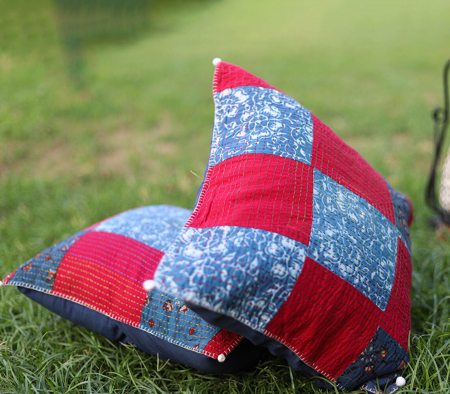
Along the viewing direction, how far away is the red fabric patch at pixel <259, 195>?
It's 80.5 centimeters away.
What's nearer the camera in this picture, the surface at <242, 279> or the surface at <396, 276>?
It's the surface at <242, 279>.
What's nearer the camera in this picture, the blue block print patch at pixel <234, 269> or the surface at <136, 315>?
Pretty sure it's the blue block print patch at pixel <234, 269>.
I want to know how far the surface at <285, 179> is from the camera.
83.4 centimeters from the camera.
Could you tell me how far apart the blue block print patch at pixel <234, 269> and the surface at <136, 315> really are?
About 26.2 centimeters apart.
Taking depth into account, what's the distance between the surface at <396, 276> and the red fabric patch at pixel <259, 195>?
Close to 25.1 centimeters.
